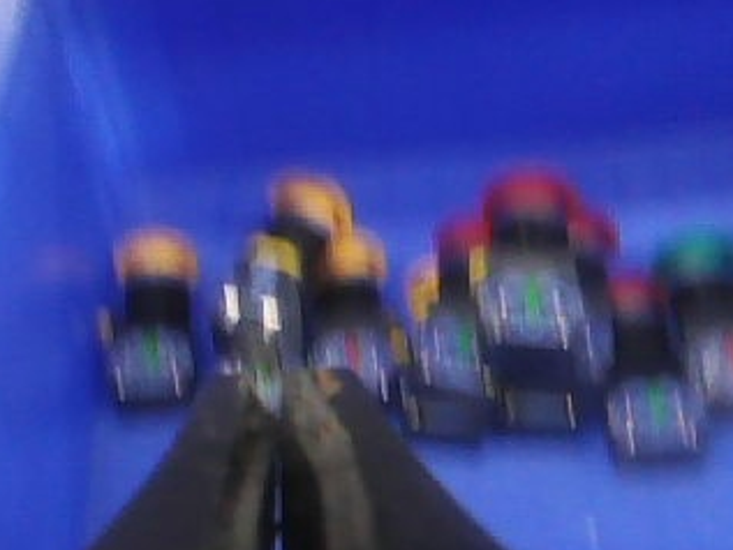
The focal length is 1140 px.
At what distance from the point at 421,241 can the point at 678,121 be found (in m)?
0.14

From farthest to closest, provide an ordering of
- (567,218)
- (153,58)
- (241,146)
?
1. (241,146)
2. (153,58)
3. (567,218)

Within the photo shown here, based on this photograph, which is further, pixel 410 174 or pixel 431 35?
pixel 410 174

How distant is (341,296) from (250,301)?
0.05m

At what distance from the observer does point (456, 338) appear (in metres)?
0.44

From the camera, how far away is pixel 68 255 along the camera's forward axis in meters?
0.45

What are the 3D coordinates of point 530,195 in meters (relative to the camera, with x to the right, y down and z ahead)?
(0.063, -0.031, 0.442)

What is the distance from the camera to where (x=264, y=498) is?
10.3 cm

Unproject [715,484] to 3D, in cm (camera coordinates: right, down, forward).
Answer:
(13.2, 7.9, 45.6)

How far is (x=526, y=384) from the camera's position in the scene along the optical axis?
443mm

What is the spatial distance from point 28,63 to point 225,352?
0.450 feet

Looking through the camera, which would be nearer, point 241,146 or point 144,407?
point 144,407

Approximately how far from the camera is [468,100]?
53.4 centimetres

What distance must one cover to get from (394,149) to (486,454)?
163 millimetres

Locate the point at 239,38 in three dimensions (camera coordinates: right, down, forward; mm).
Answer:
(-56, -105, 495)

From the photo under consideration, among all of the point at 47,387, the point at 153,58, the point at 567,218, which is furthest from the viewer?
the point at 153,58

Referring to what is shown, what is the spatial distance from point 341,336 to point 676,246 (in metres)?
0.15

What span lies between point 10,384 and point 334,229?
0.16m

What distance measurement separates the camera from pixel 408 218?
0.55 metres

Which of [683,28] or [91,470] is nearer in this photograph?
[91,470]

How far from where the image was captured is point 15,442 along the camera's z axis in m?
0.37

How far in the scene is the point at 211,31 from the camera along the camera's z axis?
1.611ft

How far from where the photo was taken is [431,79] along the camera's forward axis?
1.713 feet
